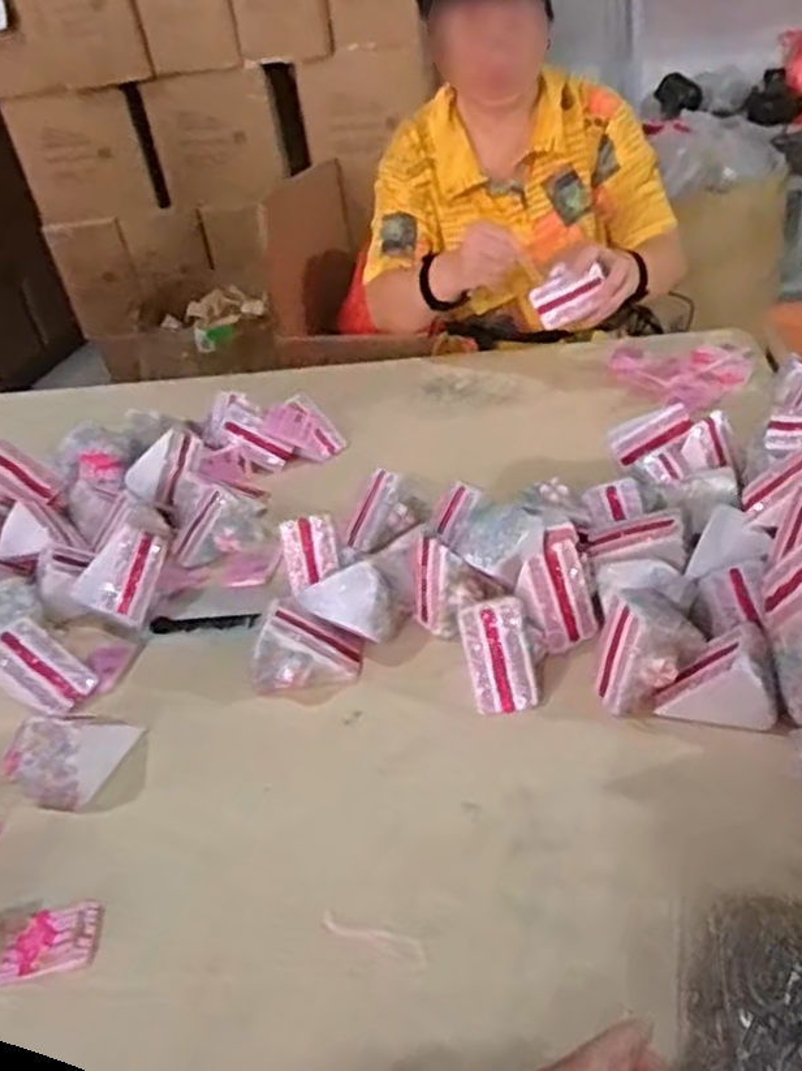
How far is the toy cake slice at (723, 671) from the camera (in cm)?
69.0
